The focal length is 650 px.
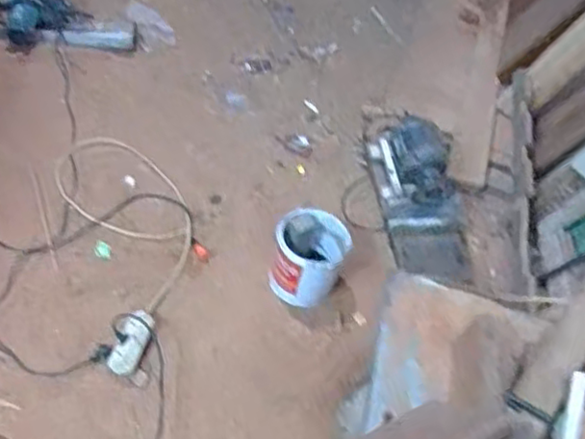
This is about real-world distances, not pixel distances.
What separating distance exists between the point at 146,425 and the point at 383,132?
1278 mm

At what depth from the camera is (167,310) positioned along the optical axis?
65.05 inches

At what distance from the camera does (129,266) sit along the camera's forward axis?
1704mm

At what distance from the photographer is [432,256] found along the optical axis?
1962 millimetres

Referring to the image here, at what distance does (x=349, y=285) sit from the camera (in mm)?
1780

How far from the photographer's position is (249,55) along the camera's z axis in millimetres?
2463

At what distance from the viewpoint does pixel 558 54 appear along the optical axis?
90.08 inches

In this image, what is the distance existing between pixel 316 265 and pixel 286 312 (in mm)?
150

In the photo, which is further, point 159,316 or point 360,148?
point 360,148

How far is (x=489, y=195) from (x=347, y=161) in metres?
0.452

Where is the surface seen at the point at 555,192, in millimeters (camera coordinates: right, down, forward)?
(763, -79, 2054)

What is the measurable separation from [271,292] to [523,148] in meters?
0.884

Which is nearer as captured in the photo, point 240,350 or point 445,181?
point 240,350

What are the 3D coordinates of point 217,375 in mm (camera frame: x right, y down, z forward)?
(-178, 372, 1526)

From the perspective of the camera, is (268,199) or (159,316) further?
(268,199)

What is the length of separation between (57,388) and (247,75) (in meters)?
1.413

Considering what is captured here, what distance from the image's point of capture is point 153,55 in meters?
2.350

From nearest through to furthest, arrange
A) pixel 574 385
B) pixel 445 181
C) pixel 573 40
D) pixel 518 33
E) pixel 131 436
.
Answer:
pixel 574 385 → pixel 131 436 → pixel 445 181 → pixel 573 40 → pixel 518 33

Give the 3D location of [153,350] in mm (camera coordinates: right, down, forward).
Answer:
(-334, 316, 1524)

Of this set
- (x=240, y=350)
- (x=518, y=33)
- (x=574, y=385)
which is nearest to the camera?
(x=574, y=385)

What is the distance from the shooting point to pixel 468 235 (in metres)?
2.041

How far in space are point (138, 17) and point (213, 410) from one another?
146.9 cm

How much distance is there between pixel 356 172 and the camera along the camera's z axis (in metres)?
2.122
